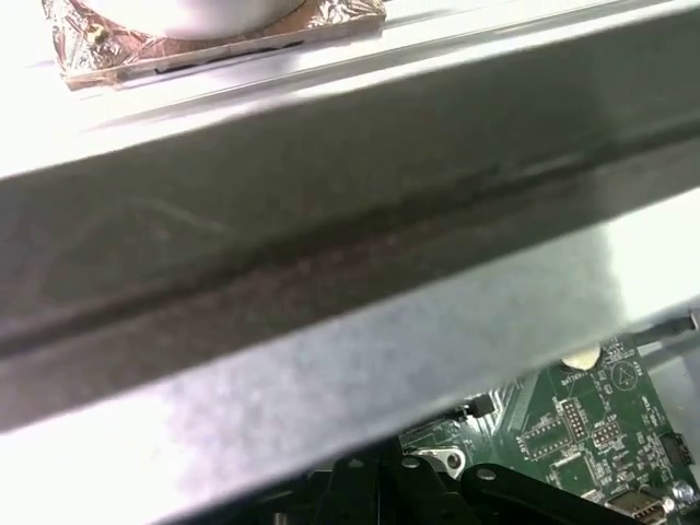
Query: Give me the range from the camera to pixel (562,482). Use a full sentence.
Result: The camera sees pixel (562,482) at a depth of 175 mm.
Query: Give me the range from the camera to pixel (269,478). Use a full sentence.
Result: The camera sees pixel (269,478) at a depth of 114 mm.
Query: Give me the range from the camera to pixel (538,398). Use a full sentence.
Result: The camera sees pixel (538,398) at a depth of 180 mm.
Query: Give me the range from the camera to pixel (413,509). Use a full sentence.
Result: The camera sees pixel (413,509) at a depth of 91 mm.
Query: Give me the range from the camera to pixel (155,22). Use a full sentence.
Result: The camera sees pixel (155,22) at a depth of 199 mm.
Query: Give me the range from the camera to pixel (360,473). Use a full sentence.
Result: The camera sees pixel (360,473) at a depth of 107 mm.
